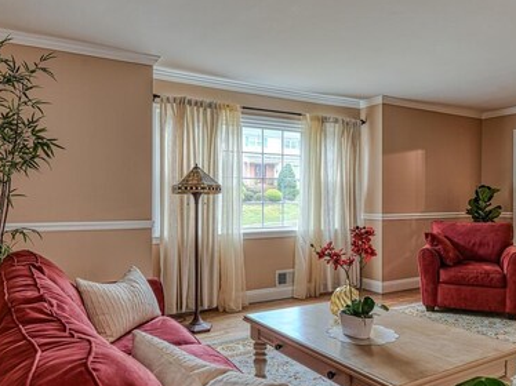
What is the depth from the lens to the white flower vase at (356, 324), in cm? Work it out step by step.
Edge pixels: (339, 325), (374, 325)
True size across the line of sight ≈ 17.1 cm
Apparent size = 374 − 339 = 35 px
Focal length ≈ 440 px
Depth = focal length × true size ÷ apparent size = 440 × 17.1 ÷ 35 = 215.0 cm
